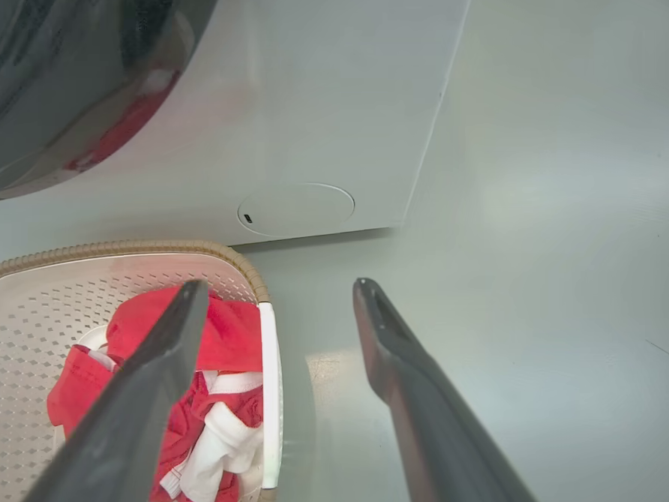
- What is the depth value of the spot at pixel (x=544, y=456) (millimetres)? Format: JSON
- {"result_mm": 319}
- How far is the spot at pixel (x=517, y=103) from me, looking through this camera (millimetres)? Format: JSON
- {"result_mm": 474}
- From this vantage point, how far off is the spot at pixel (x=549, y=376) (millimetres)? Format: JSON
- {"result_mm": 345}
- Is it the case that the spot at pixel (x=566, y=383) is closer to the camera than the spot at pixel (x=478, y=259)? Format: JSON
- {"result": true}
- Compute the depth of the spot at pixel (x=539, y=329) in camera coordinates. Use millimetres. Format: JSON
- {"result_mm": 364}
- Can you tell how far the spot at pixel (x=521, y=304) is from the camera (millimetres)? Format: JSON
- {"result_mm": 376}
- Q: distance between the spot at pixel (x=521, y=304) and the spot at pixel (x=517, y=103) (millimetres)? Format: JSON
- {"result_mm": 247}
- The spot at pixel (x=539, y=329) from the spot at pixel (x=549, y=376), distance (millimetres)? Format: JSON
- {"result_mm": 43}
